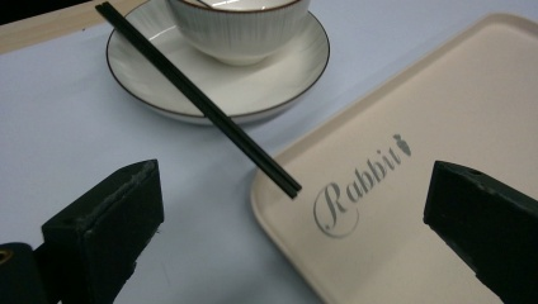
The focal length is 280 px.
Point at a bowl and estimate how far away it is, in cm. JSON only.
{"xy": [237, 29], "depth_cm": 18.4}
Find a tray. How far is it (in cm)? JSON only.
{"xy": [451, 113], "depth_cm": 23.5}
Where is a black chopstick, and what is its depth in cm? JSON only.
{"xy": [193, 93], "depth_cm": 19.0}
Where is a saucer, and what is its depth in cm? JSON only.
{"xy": [254, 90], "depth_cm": 23.0}
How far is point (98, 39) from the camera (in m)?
0.269
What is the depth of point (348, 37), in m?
0.298
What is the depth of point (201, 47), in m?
0.208
